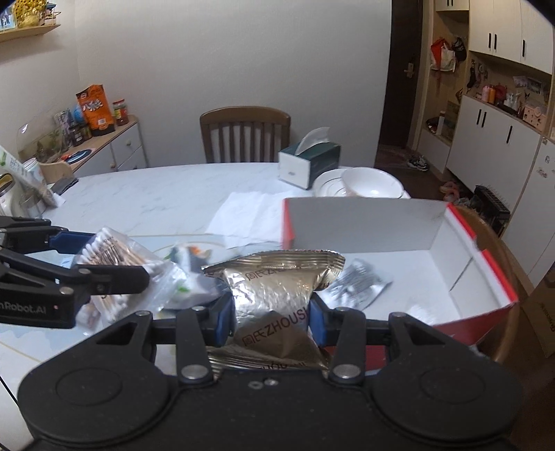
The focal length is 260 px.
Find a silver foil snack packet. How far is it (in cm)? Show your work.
Pixel: (272, 285)
Edges: (270, 356), (274, 250)
Apparent size = √((274 − 270)² + (356 − 250)²) = 106 px
True size ≈ 6.1 cm
Distance from the camera = focal length × true size ÷ apparent size = 260 × 6.1 ÷ 106 = 15.0 cm
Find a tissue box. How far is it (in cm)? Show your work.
Pixel: (301, 169)
Edges: (309, 147), (309, 188)
Apparent size = 188 − 147 = 41 px
True size ≈ 9.3 cm
Distance from the camera = focal length × true size ÷ apparent size = 260 × 9.3 ÷ 41 = 59.0 cm
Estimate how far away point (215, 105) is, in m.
1.145
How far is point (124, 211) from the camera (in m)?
0.528
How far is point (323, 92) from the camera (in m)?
1.111
